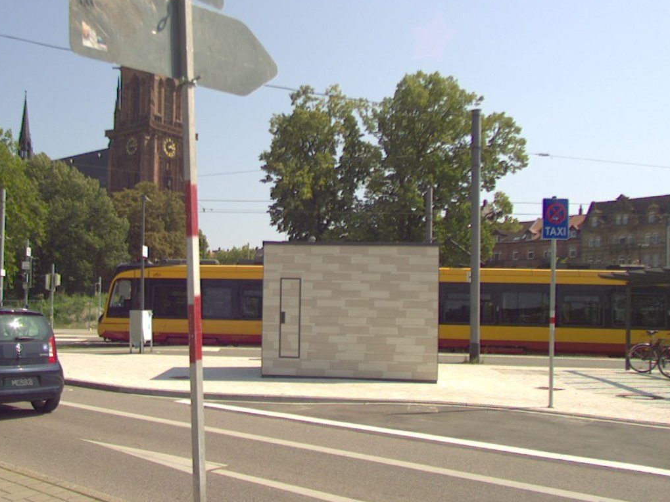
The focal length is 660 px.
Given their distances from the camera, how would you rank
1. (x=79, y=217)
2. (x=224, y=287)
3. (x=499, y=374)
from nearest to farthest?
1. (x=499, y=374)
2. (x=224, y=287)
3. (x=79, y=217)

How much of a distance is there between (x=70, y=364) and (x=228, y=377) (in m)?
7.46

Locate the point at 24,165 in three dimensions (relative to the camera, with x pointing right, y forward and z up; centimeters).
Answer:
(-3040, 6105, 836)

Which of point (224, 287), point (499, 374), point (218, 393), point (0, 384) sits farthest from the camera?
point (224, 287)

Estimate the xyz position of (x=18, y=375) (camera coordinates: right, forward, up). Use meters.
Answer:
(-3.67, 7.09, -1.41)

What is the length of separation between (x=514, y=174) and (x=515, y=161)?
1499mm

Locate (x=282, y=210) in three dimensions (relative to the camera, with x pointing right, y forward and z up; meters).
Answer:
(-4.33, 53.89, 3.22)

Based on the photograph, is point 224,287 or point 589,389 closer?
point 589,389

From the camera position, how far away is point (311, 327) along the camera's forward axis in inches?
552

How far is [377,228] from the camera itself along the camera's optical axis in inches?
2054

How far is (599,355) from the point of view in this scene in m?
26.1

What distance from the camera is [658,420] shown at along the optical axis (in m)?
10.3

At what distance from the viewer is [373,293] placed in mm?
14154

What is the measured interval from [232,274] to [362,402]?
1529 cm

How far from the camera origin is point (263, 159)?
2342 inches

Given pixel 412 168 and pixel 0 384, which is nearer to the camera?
pixel 0 384

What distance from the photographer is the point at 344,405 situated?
35.3 feet

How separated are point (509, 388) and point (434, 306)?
2567 mm

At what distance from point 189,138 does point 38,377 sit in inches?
223

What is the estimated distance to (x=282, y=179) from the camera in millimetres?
52756

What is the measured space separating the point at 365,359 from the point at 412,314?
1.33 m

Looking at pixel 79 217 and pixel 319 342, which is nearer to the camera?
pixel 319 342

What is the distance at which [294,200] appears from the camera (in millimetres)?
57464
